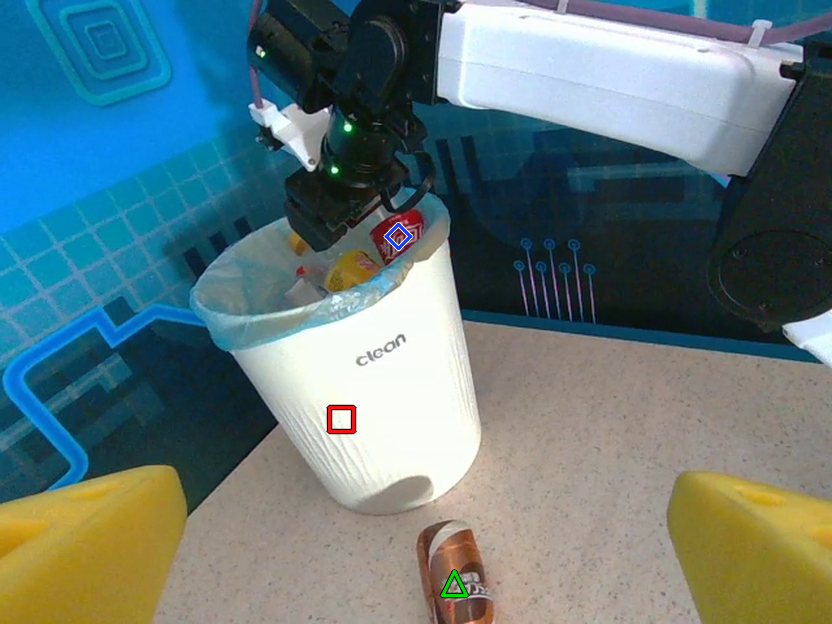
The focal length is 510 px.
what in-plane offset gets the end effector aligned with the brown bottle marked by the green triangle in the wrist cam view right 2.8 centimetres, down 33.3 centimetres
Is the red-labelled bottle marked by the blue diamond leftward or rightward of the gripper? left
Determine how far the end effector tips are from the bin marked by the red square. approx. 40.2 centimetres
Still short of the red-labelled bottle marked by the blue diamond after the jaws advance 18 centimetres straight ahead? yes
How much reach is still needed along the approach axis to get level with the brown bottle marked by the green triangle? approx. 21.3 centimetres
